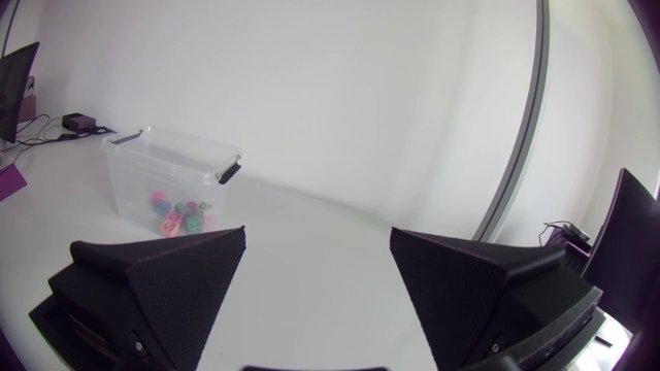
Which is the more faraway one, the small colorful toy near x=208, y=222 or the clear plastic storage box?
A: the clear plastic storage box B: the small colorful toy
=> B
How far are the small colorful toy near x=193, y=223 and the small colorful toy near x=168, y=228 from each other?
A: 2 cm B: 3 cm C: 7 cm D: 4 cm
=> C
